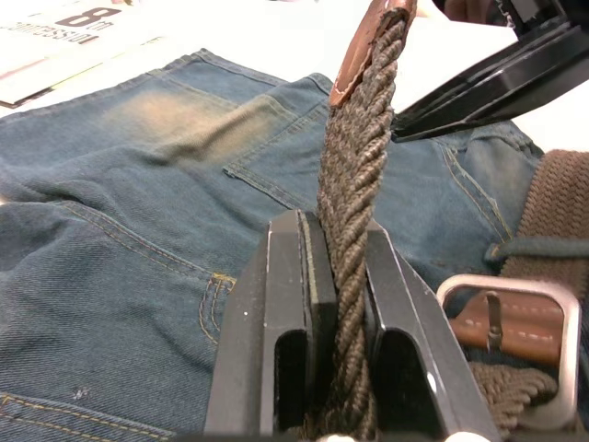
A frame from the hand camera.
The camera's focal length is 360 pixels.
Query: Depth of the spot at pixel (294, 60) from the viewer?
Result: ~50.9cm.
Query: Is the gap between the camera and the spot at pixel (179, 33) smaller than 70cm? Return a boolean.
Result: True
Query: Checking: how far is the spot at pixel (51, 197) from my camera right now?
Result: ~24.1cm.
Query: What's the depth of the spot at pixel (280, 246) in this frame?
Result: ~7.1cm.
